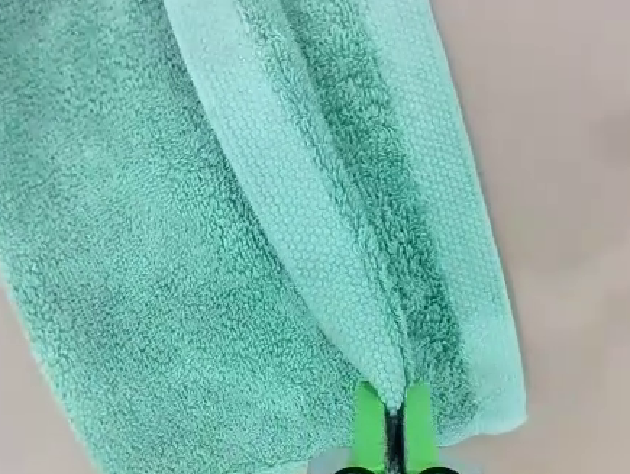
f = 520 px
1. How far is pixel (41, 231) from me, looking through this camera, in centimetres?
16.7
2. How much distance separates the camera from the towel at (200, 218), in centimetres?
15.8
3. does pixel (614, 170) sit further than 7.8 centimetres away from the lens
yes
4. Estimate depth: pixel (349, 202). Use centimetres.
14.6
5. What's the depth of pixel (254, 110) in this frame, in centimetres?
14.1
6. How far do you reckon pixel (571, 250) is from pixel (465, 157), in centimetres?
4.5
